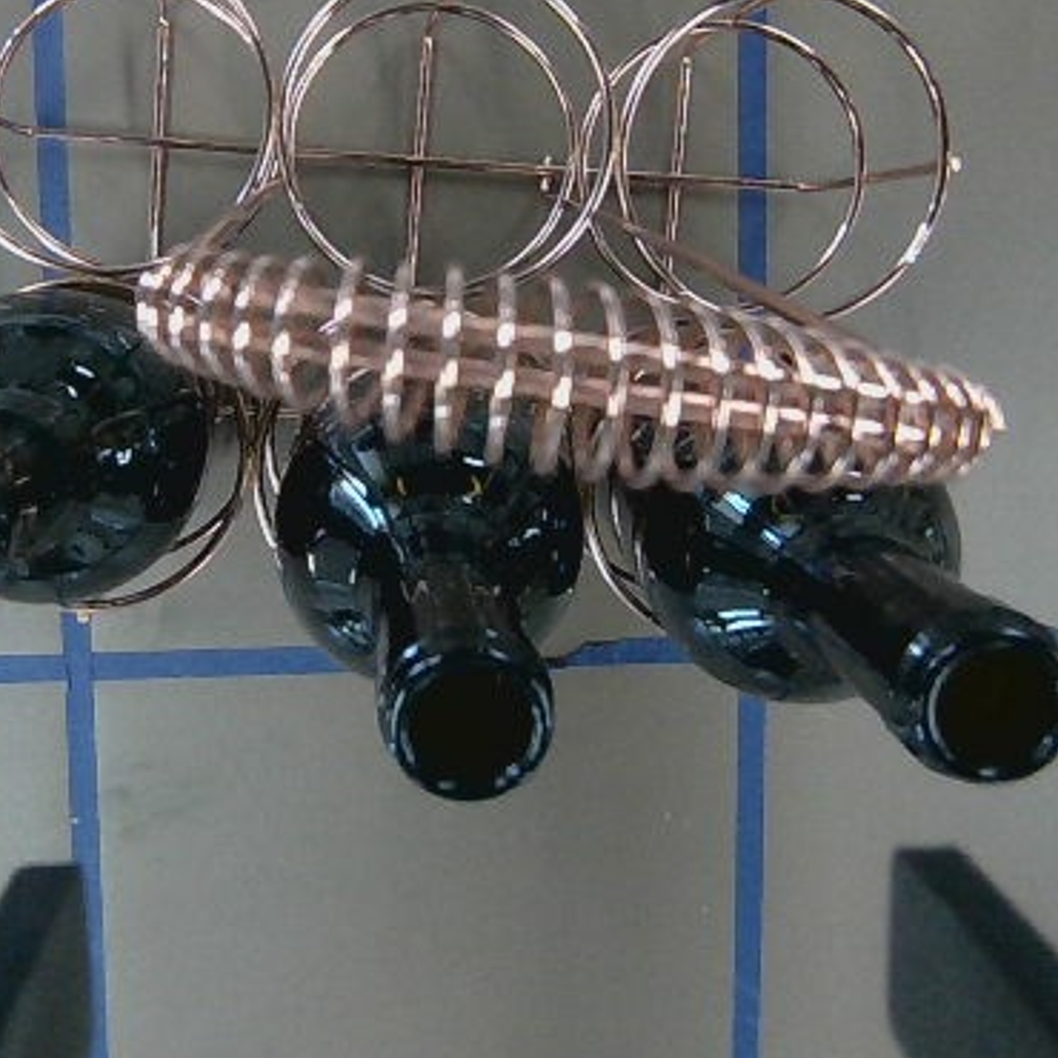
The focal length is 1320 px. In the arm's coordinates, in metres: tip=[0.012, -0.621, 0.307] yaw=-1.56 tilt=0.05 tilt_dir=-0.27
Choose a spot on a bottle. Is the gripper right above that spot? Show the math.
Bottle: pixel (35, 473)
Going straight down, the gripper lands at: (454, 758)
Gap right in the image: about -0.072 m
Gap up in the image: about 0.044 m
Image right, in the arm's axes = (cos(yaw), sin(yaw)) = (cos(-1.56), sin(-1.56)) = (0.011, -1.000)
Image up, in the arm's axes = (-sin(yaw), cos(yaw)) = (1.000, 0.011)
Move = gap right * image right + gap up * image up = -0.072 * (0.011, -1.000) + 0.044 * (1.000, 0.011) = (0.043, 0.072) m
Goal = tip + move = (0.012, -0.621) + (0.043, 0.072) = (0.055, -0.549) m
Length of the move = sqrt(0.043^2 + 0.072^2) = 0.084 m
Lined up (within 0.02 m)? 0.084 >= 0.02, so no
